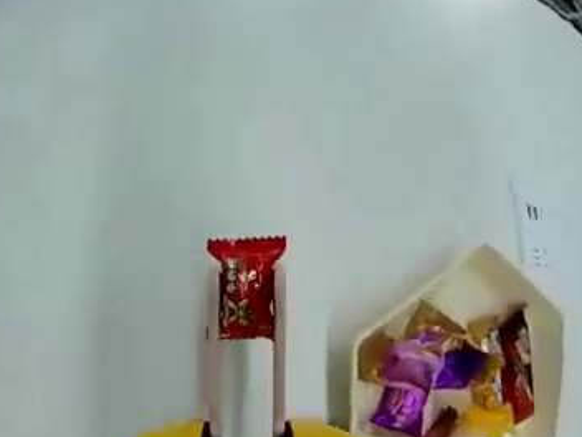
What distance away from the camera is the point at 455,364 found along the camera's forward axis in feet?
0.530

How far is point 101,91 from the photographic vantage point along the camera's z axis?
8.22 inches

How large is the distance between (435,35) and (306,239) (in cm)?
26.6

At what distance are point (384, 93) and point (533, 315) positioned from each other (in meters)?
0.207

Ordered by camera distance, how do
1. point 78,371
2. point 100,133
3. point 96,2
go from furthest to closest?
point 96,2 → point 100,133 → point 78,371

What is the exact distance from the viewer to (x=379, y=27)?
286 millimetres

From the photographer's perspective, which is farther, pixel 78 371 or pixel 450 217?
pixel 450 217

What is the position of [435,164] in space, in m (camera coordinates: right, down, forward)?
(0.111, -0.043, 0.251)

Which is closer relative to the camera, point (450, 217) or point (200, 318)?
point (200, 318)

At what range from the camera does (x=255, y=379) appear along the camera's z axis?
0.181 m

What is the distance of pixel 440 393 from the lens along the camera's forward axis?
188mm

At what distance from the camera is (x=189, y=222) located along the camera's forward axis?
197mm

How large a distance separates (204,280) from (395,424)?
141mm

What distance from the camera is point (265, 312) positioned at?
12.1 cm

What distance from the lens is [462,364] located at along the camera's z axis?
6.34 inches

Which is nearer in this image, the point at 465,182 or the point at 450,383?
the point at 450,383

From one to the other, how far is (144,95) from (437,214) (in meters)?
0.221

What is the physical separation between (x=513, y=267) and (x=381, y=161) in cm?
12.0

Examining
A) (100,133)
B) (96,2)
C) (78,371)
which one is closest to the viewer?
(78,371)

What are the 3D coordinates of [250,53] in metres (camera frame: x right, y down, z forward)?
(-0.027, -0.125, 0.242)

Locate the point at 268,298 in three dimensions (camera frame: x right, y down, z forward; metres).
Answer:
(-0.008, 0.029, 0.123)

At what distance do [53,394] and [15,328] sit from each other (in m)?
0.047

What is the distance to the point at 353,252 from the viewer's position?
0.705ft
